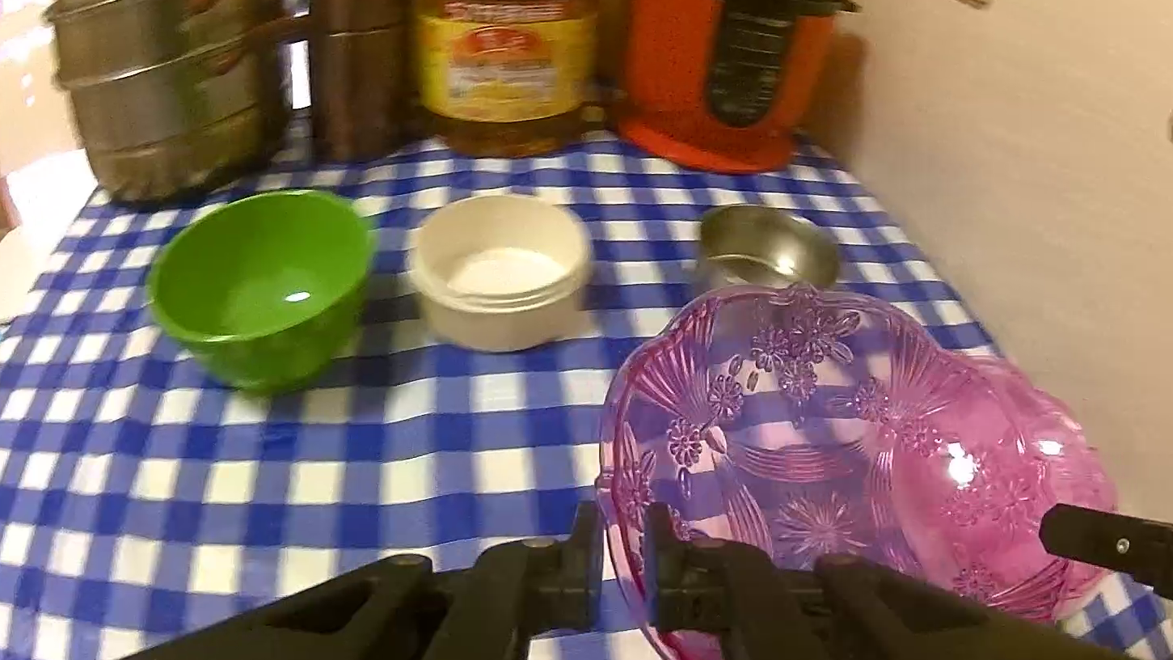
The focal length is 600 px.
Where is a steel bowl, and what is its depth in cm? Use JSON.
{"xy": [761, 245], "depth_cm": 46.1}
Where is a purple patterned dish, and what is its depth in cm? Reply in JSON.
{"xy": [802, 424], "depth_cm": 22.4}
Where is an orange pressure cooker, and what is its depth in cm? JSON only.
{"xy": [734, 8], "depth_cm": 44.1}
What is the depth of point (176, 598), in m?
0.230
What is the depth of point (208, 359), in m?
0.272
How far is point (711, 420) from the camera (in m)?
0.213
